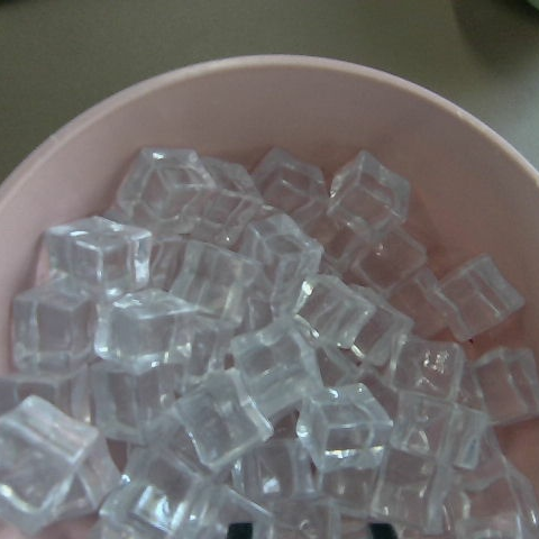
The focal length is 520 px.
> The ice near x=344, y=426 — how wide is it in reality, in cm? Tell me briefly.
Approximately 3.2 cm.
